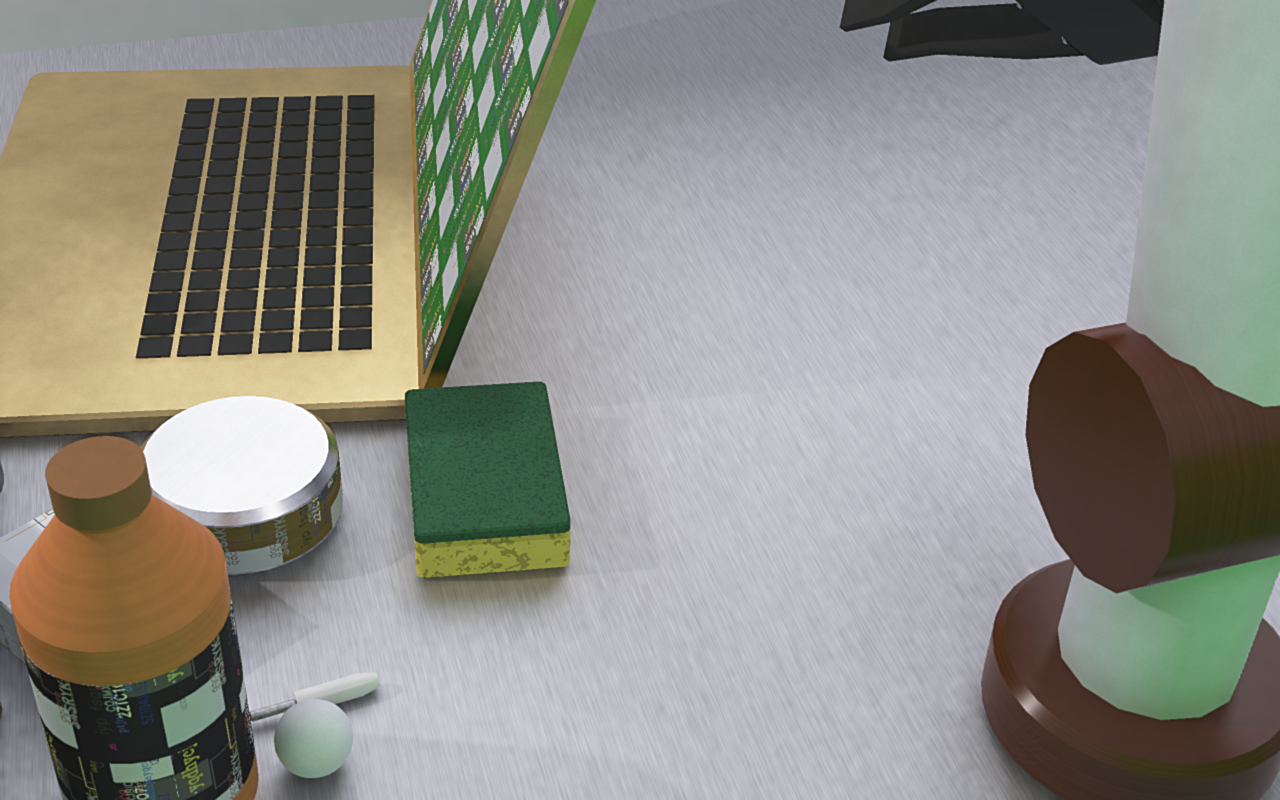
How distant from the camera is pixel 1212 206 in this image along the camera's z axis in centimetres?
50.1

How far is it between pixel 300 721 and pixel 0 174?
1.526 ft

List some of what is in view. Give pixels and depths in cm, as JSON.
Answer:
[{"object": "sponge", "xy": [485, 480], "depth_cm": 70.7}, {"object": "laptop", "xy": [265, 224], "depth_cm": 88.9}]

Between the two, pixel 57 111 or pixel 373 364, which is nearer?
pixel 373 364

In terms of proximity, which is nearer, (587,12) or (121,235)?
(587,12)

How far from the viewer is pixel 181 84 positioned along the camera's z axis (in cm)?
101.2

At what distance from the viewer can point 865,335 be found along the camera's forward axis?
2.786 ft

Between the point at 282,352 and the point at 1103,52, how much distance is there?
0.399 meters

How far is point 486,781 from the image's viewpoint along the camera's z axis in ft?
2.011

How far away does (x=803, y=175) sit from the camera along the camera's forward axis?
0.977 m

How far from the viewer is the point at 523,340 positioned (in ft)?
2.738

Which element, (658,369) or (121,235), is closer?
(658,369)

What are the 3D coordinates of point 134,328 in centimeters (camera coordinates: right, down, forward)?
(-24.6, -3.5, 81.0)

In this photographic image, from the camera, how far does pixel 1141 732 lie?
598 millimetres

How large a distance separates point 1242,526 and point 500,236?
1.109ft

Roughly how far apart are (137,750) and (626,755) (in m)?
0.180

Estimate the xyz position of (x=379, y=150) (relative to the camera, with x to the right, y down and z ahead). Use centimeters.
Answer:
(-15.0, -14.4, 95.7)

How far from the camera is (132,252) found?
863mm
